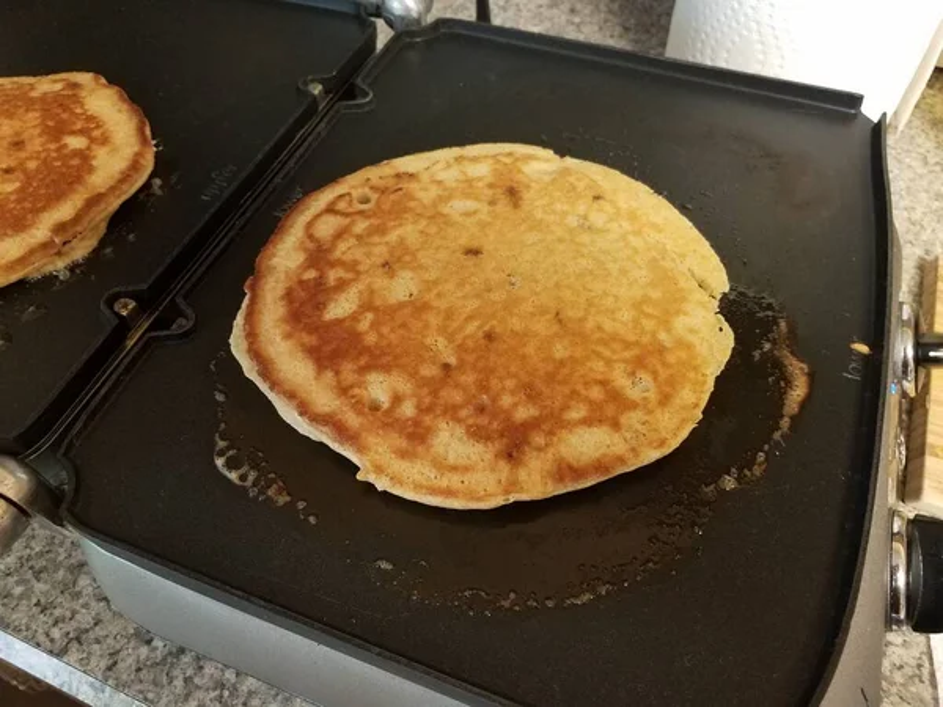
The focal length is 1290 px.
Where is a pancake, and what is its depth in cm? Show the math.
Position in the image: (486, 324)
Edges: (236, 319), (731, 333)
Size in the image = √((731 - 236)² + (333 - 319)²) = 495 px
Real size ≈ 16.0 cm
Depth = focal length · real size / size in the image = 1290 · 16.0 / 495 = 41.7 cm
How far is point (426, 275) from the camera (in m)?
0.433
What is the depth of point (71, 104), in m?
0.489
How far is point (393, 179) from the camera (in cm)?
46.7
